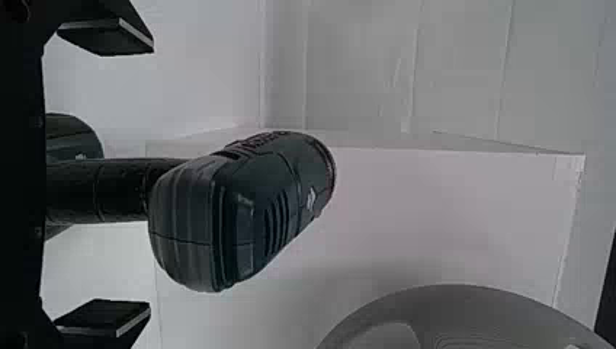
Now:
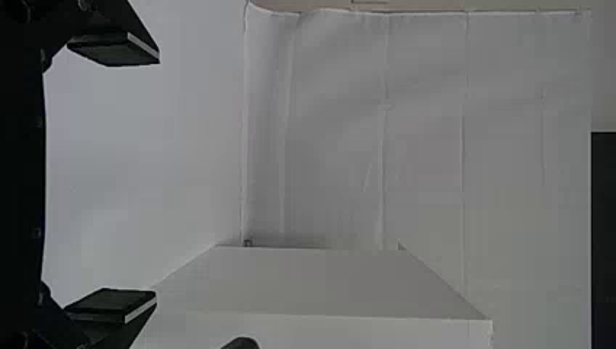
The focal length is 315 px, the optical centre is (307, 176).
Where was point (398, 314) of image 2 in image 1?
[471, 150]
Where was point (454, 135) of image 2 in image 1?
[500, 21]
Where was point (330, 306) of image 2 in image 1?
[387, 146]
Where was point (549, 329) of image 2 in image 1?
[572, 231]
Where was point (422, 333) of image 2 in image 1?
[498, 170]
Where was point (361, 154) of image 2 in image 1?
[391, 43]
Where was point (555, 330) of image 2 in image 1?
[578, 233]
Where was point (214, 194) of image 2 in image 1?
[233, 68]
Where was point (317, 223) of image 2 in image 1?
[340, 119]
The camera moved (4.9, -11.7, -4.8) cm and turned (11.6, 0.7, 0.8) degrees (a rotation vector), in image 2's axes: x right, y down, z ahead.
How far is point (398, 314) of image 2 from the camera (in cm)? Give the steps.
Same point in image 1: (471, 150)
Lens distortion: small
Without the rotation = (471, 150) rotated by (-11.6, -0.7, -0.8) degrees = (467, 212)
Parallax in y = 212 − 314 = -102 px
Pixels from centre = 212 − 176 = 36 px
Depth = (focal length × move down − pixels from centre × move ahead) ÷ parallax = (315 × (-11.7) − 36 × (-4.8)) ÷ (-102) = (-3685.5 − (-172.8)) ÷ (-102) = -3512.7 ÷ (-102) = 34.4 cm
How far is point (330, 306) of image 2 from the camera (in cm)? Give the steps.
Same point in image 1: (387, 146)
Lens distortion: small
Without the rotation = (387, 146) rotated by (-11.6, -0.7, -0.8) degrees = (383, 209)
Parallax in y = 209 − 306 = -97 px
Pixels from centre = 209 − 176 = 33 px
Depth = (focal length × move down − pixels from centre × move ahead) ÷ parallax = (315 × (-11.7) − 33 × (-4.8)) ÷ (-97) = (-3685.5 − (-158.4)) ÷ (-97) = -3527.1 ÷ (-97) = 36.4 cm
